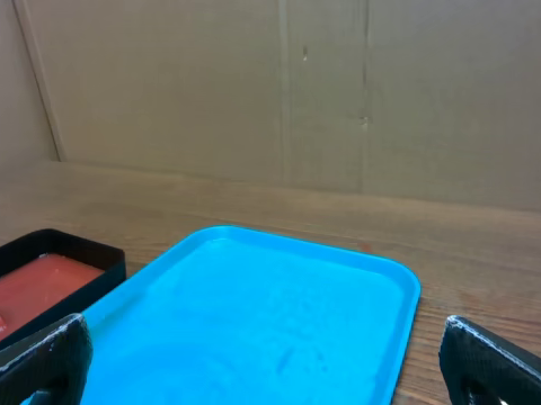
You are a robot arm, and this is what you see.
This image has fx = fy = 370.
Please report the distance between the lens and the surface at (398, 142).
Answer:
It's roughly 22.1 in from the lens.
Where in the image can you see a cardboard wall?
Answer:
(278, 90)
Any tray in view? Reply YES or NO.
Answer:
YES.
How much further away from here is the surface at (489, 327) than the surface at (70, 339)?
Answer:
The surface at (489, 327) sits 9.6 in further back.
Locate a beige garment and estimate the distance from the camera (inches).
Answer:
I can't find the beige garment in this picture.
